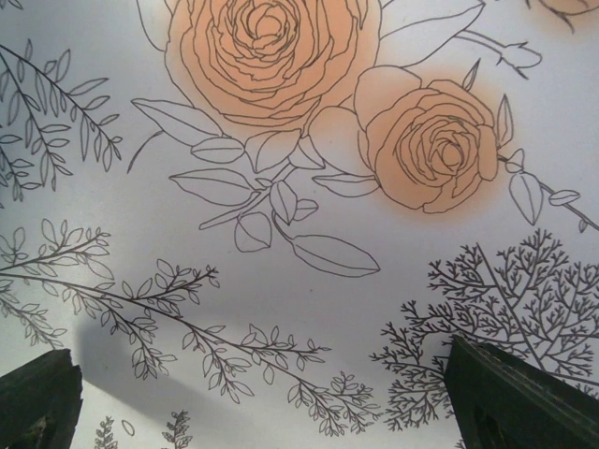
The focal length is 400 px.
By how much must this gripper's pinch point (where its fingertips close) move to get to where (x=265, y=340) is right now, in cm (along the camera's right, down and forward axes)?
(-0.2, -0.7, 0.1)

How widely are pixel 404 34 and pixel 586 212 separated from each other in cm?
5.4

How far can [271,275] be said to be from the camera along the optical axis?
3.61 inches

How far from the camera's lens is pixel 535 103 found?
0.278 ft

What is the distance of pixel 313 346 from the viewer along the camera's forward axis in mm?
97

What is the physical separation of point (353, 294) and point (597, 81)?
6.5cm

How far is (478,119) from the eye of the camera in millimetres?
85

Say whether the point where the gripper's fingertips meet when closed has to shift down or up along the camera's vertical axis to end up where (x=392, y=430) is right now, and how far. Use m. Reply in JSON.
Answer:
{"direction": "down", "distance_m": 0.018}

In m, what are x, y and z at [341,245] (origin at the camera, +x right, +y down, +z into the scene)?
(0.009, 0.005, 0.091)

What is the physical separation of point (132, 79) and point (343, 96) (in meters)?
0.043

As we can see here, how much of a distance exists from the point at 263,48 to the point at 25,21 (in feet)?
0.158

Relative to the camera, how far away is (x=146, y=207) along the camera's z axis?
86 millimetres

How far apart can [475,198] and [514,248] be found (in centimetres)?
1.5

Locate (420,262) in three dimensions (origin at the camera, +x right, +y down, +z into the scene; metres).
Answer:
(0.027, 0.009, 0.092)

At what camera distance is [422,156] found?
0.086m

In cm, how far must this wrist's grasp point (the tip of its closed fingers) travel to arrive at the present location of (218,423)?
2.3

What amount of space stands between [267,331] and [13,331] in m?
0.063

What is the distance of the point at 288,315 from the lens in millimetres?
94

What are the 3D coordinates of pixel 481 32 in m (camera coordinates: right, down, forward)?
(0.035, -0.037, 0.081)

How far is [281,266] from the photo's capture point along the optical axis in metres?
0.091

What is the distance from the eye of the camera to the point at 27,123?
0.081 m

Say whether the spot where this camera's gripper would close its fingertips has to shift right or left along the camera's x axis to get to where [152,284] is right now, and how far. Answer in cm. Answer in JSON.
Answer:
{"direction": "left", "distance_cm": 2.8}
